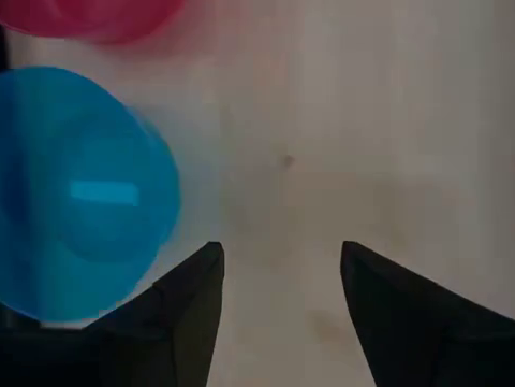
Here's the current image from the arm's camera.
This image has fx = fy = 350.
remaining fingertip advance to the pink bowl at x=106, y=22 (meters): 0.10
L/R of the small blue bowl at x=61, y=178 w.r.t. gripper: left
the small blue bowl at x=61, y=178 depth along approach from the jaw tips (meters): 0.09
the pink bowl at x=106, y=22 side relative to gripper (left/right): left
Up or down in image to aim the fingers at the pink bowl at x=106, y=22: up
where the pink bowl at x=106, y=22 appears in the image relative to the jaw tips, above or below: above
